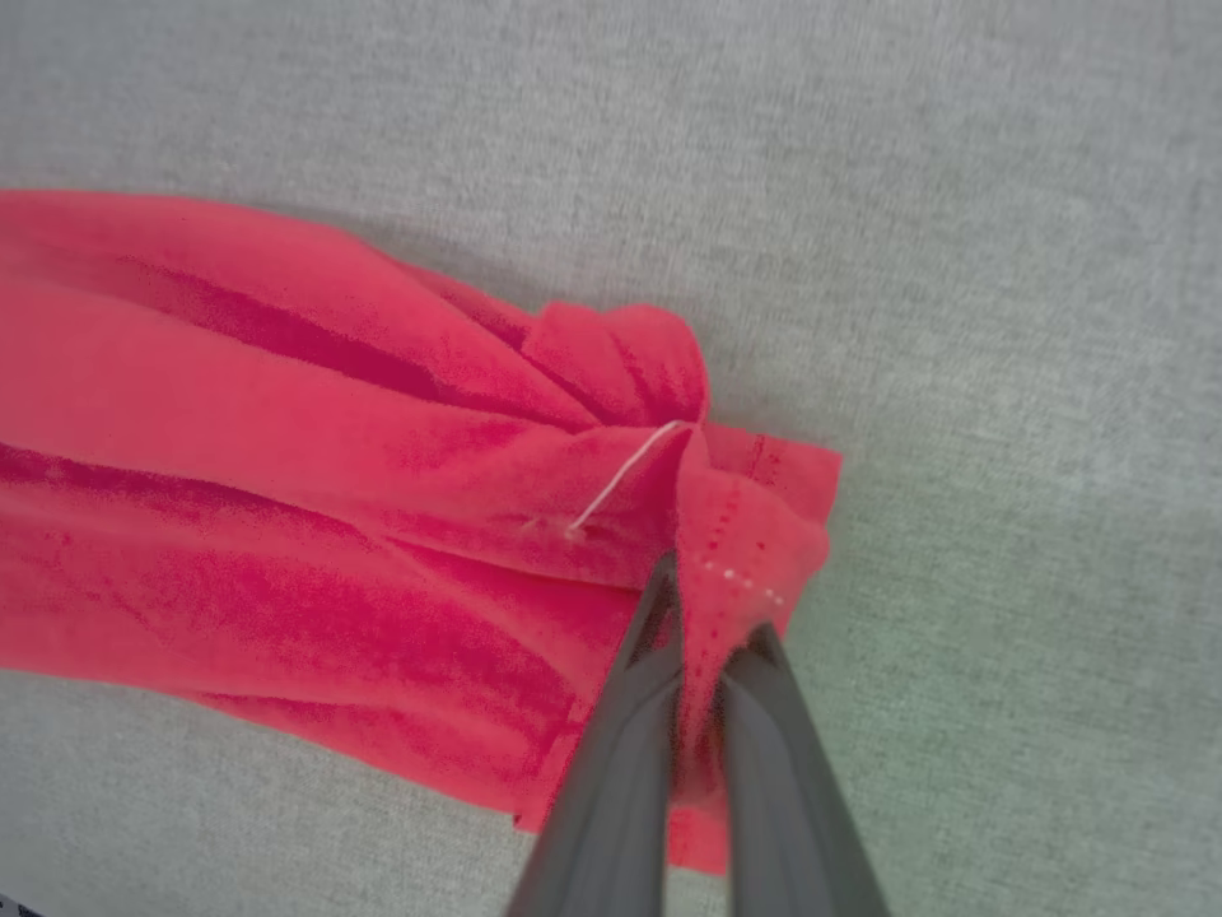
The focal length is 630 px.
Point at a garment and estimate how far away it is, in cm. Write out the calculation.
Location: (251, 511)
Edges: (262, 723), (378, 251)
Size in pixels = sqrt((378 - 262)^2 + (723 - 251)^2) = 486 px
Actual size ≈ 11.4 cm
Distance = focal length * actual size / size in pixels = 630 * 11.4 / 486 = 14.8 cm
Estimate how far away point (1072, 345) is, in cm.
12.8
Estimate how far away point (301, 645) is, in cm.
14.1
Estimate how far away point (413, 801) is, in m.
0.150
